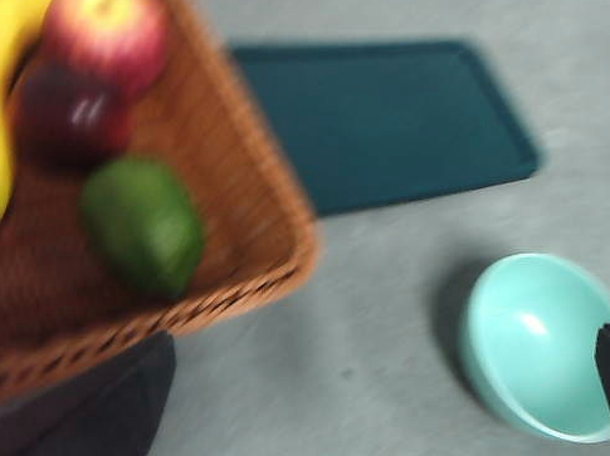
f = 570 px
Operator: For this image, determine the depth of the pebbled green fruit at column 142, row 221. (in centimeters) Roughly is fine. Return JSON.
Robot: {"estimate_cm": 29}
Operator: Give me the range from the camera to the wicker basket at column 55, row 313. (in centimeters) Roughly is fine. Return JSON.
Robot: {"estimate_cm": 31}
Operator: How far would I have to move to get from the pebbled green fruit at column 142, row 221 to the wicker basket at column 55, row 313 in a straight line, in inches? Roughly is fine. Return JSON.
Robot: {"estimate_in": 3}
